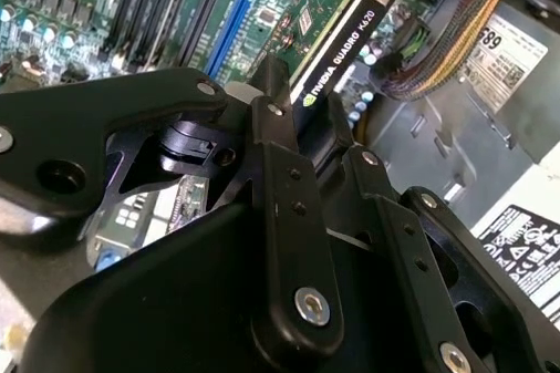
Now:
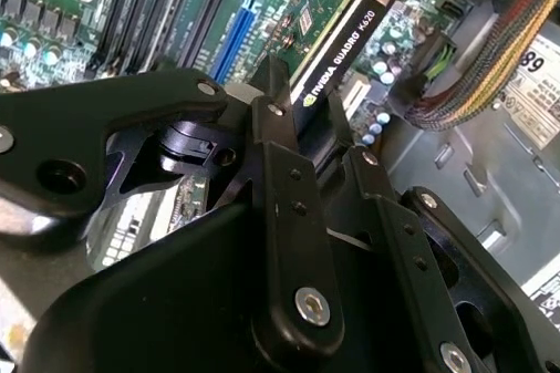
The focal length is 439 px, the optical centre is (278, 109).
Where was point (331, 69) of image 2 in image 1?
moved
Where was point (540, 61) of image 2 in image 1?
[498, 39]
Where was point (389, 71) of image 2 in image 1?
[371, 53]
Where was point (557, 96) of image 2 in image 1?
[509, 68]
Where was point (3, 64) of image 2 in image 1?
[24, 48]
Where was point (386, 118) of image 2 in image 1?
[370, 97]
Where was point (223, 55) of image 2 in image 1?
[222, 39]
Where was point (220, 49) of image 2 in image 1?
[220, 33]
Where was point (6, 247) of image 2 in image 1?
on the gripper
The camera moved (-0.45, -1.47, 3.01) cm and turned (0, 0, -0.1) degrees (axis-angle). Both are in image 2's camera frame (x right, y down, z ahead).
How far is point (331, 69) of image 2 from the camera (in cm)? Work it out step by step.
In image 1: it moved, so can't triangulate
Depth by eye ≈ 13.6 cm
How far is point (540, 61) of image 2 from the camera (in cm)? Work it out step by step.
In image 1: (498, 39)
Lens distortion: small
Without the rotation = (498, 39) rotated by (0, 0, 0.1) degrees = (498, 39)
Parallax in x = 498 - 540 = -42 px
Pixels from centre = 498 - 278 = 220 px
Depth = (focal length × move right - pixels from centre × move ahead) / parallax = (439 × (-0.45) - 220 × 3.01) / (-42) = (-197.55 - 662.2) / (-42) = -859.75 / (-42) = 20.5 cm
